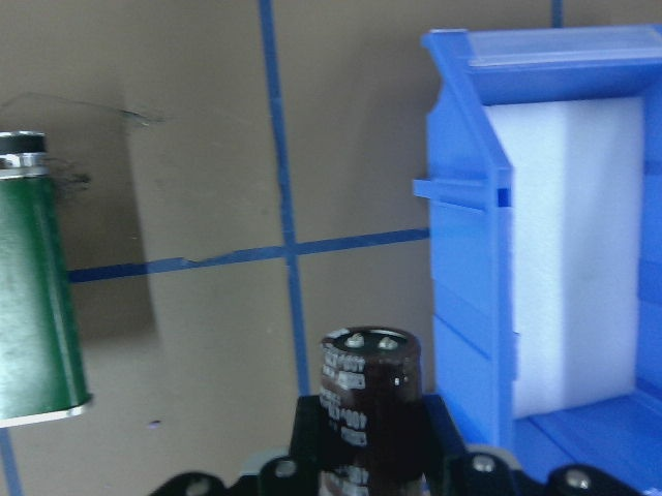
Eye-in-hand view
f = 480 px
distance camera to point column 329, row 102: 14.4 in.
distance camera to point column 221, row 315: 15.0 in.
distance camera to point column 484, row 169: 11.4 in.
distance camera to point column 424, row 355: 16.3 in.
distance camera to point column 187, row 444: 15.5 in.
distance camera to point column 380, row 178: 15.1 in.
